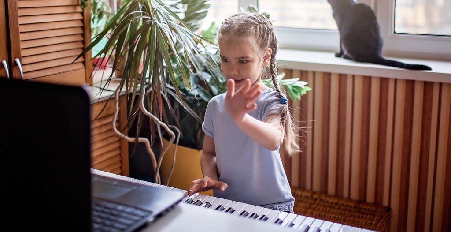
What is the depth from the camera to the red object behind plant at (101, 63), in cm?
264.4
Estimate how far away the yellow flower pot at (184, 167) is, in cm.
249.0
